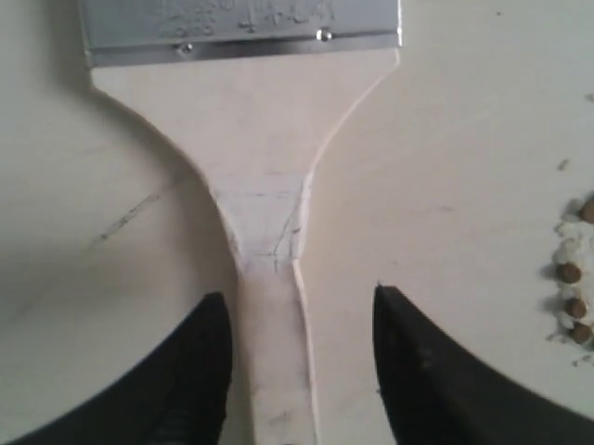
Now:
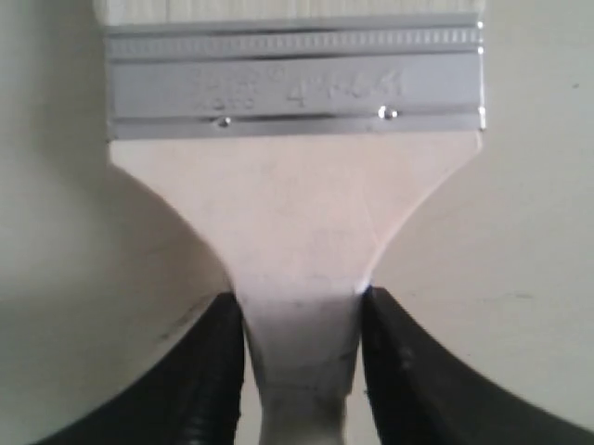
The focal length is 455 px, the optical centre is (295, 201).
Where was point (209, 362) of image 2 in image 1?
on the gripper
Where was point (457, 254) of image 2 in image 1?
[381, 169]
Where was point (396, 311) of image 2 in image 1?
on the gripper
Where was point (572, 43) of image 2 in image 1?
out of view
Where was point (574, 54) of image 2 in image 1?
out of view
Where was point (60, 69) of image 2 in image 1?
out of view
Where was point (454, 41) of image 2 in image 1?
out of view
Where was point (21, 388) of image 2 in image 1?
out of view
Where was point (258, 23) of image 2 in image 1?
out of view
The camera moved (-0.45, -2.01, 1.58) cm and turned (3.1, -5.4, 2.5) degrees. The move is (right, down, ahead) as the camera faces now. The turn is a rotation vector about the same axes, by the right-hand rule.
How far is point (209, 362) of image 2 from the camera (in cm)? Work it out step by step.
Match in image 1: it moves with the camera, so can't triangulate
Depth by eye ≈ 8.2 cm
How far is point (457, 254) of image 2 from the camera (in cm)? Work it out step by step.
Match in image 1: (381, 169)
Lens distortion: small
Without the rotation = (381, 169) rotated by (-3.1, 5.4, -2.5) degrees = (425, 188)
Shift in y = 188 − 254 = -66 px
Pixels from centre = 188 − 201 = -13 px
Depth = (focal length × move down − pixels from centre × move ahead) / shift = (455 × (-2.01) − (-13) × 1.58) / (-66) = (-914.55 − (-20.54)) / (-66) = -894.01 / (-66) = 13.5 cm
